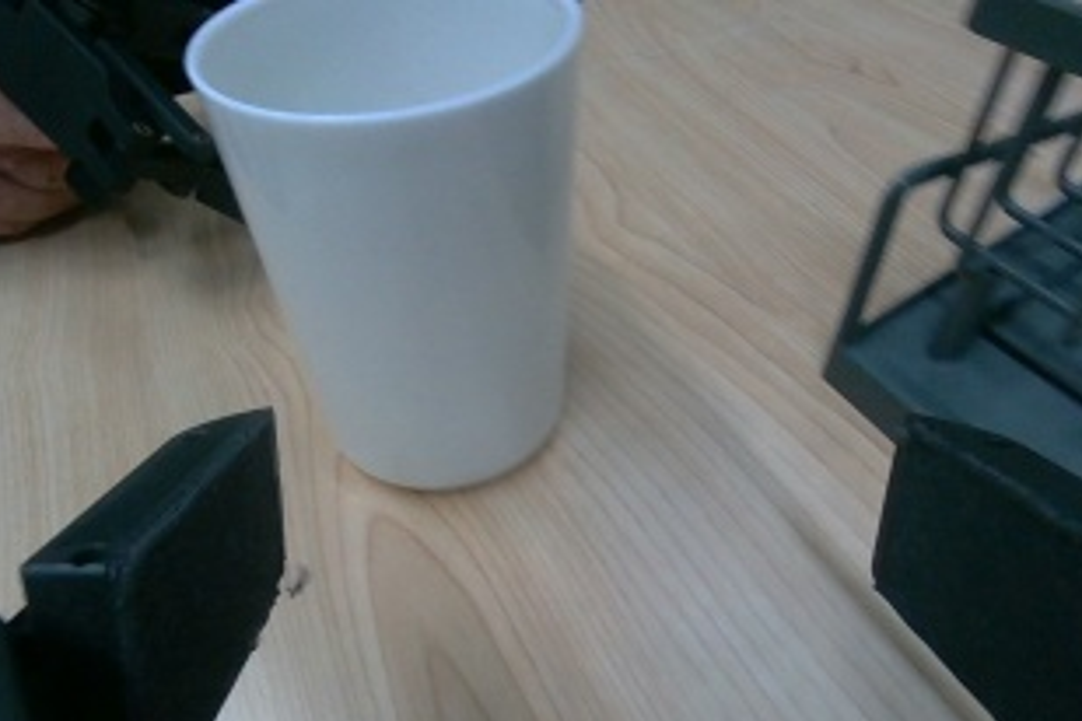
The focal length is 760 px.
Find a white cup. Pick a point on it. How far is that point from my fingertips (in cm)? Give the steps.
Where the fingertips would meet: at (563, 463), depth ≈ 11.2 cm
White cup: at (404, 323), depth ≈ 15.0 cm
Forward = object depth − fingertip depth = 15.0 − 11.2 = 3.8 cm
Right of the fingertips ≈ -2.8 cm
Down from the fingertips ≈ -2.5 cm
Straight-line distance = √(forward² + right² + down²) = √(3.8² + (-2.8)² + (-2.5)²) = 5.3 cm
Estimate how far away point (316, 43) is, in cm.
16.7
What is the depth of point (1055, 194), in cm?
26.8
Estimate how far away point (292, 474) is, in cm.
20.2
